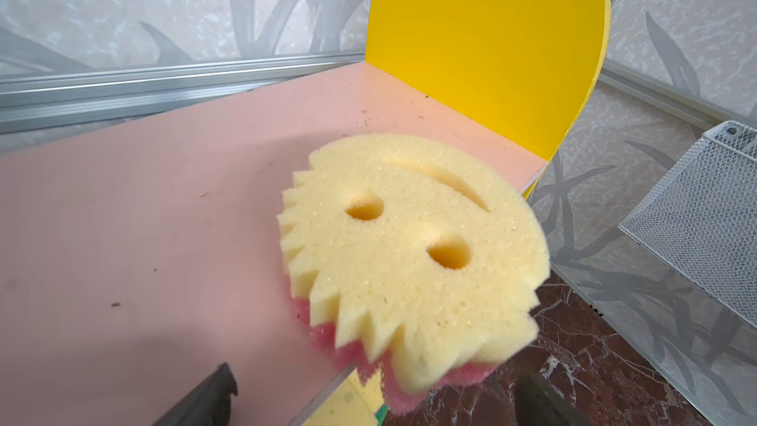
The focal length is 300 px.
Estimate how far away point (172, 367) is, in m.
0.10
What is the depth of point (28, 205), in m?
0.14
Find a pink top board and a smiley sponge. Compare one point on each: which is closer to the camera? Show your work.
Pink top board: at (130, 209), depth ≈ 14.7 cm
Smiley sponge: at (409, 252), depth ≈ 10.2 cm
Compare the depths: 10.2 < 14.7
Answer: smiley sponge
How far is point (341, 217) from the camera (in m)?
0.11
